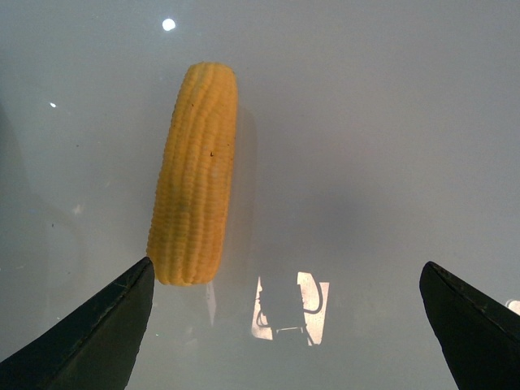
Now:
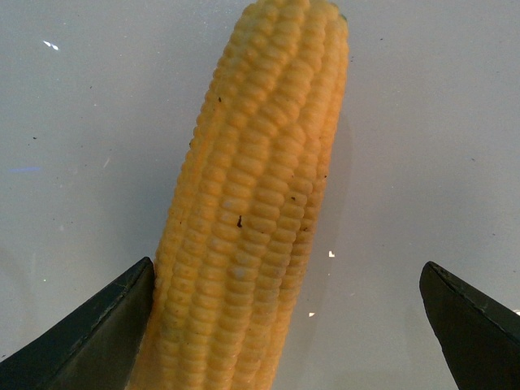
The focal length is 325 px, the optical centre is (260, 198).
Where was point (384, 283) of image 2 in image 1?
[281, 188]
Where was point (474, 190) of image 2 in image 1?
[316, 133]
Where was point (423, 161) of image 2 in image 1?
[287, 123]
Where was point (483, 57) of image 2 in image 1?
[305, 71]
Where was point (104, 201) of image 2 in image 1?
[128, 173]
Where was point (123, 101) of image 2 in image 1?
[134, 120]
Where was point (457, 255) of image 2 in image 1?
[314, 167]
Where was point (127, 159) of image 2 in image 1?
[138, 149]
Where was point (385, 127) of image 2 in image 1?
[265, 111]
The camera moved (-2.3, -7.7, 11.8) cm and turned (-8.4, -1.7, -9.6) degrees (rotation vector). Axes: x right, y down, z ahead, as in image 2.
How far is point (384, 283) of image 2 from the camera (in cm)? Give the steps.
In image 1: (281, 188)
Lens distortion: small
Without the rotation = (281, 188) rotated by (8.4, 1.7, 9.6) degrees = (296, 144)
Parallax in y = 144 − 283 = -139 px
Pixels from centre = 144 − 198 = -54 px
Depth = (focal length × move down − pixels from centre × move ahead) / parallax = (325 × (-7.7) − (-54) × 11.8) / (-139) = (-2502.5 − (-637.2)) / (-139) = -1865.3 / (-139) = 13.4 cm
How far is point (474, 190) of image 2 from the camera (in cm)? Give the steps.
In image 1: (316, 133)
Lens distortion: small
Without the rotation = (316, 133) rotated by (8.4, 1.7, 9.6) degrees = (343, 93)
Parallax in x = 343 − 474 = -131 px
Pixels from centre = 343 − 260 = 83 px
Depth = (focal length × move right − pixels from centre × move ahead) / parallax = (325 × (-2.3) − 83 × 11.8) / (-131) = (-747.5 − 979.4) / (-131) = -1726.9 / (-131) = 13.2 cm
